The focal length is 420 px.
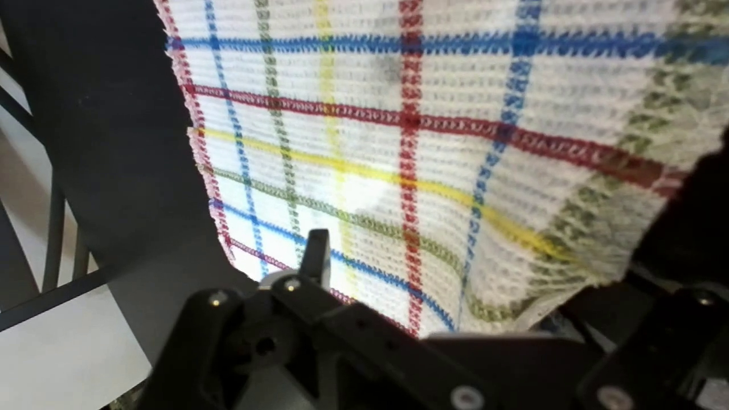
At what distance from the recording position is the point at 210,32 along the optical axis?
0.234 m

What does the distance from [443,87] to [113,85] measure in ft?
1.045

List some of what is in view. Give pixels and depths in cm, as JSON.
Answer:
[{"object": "towel", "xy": [364, 142], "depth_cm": 19.0}]

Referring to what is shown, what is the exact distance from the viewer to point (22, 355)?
77.7 cm

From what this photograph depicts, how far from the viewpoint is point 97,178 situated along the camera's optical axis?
0.489 meters

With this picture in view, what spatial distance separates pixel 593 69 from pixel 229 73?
185mm

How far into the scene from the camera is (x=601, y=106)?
0.398 ft

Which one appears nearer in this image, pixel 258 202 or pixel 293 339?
pixel 293 339

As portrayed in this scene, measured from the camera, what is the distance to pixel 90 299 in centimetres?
80.9

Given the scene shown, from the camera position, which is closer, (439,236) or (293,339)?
(293,339)

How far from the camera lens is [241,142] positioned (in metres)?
0.256

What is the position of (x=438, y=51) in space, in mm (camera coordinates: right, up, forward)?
(26, 56, 151)

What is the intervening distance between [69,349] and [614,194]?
3.314ft

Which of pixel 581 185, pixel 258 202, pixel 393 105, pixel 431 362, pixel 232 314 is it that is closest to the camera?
pixel 431 362

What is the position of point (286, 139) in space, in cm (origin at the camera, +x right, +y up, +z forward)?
(-4.4, 3.7, 22.7)

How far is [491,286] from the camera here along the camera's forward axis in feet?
0.504

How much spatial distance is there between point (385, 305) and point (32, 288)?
2.191 feet

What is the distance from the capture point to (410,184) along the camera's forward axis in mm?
183
